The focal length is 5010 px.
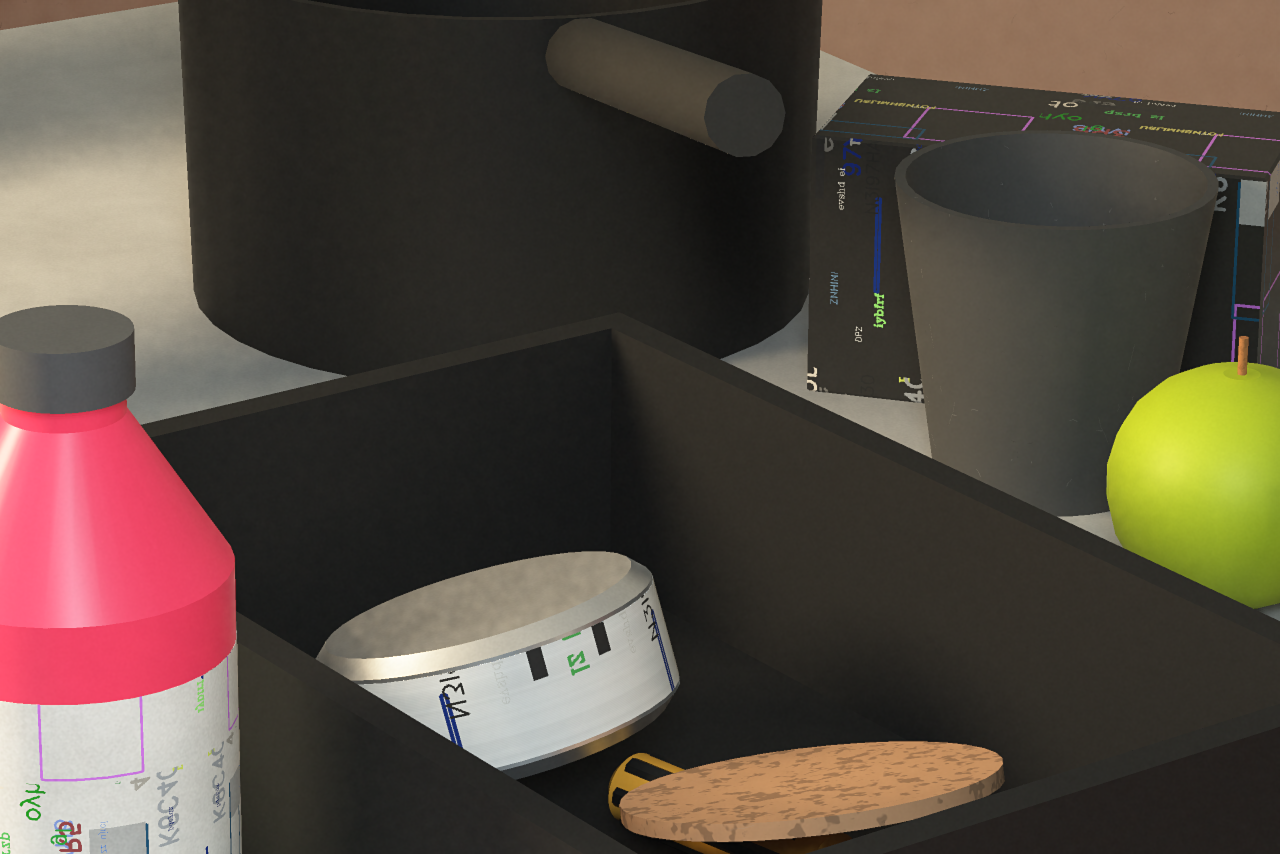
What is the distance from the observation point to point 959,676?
4.028ft

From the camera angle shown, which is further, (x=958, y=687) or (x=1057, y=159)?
(x=1057, y=159)

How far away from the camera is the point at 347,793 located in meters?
1.097

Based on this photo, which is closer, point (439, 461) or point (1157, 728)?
point (1157, 728)

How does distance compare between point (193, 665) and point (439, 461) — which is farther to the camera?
point (439, 461)

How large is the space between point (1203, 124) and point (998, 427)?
0.141m

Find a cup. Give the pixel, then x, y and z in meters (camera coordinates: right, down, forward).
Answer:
(1048,298), at (0.111, -0.035, 1.367)

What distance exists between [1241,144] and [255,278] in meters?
0.299

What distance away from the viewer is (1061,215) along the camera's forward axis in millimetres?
1442

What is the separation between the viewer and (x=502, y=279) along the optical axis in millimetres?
1480

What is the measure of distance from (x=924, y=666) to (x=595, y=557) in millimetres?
86

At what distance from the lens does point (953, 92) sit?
150.6 cm

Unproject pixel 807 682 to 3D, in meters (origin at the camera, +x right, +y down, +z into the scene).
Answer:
(0.043, 0.065, 1.281)

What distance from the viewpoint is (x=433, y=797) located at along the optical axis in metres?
1.067

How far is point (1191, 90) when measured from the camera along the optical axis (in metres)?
3.832

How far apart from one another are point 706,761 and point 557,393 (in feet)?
0.415

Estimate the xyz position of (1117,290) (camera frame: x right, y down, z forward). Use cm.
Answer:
(13.0, -3.7, 136.8)

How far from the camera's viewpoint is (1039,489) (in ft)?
4.581
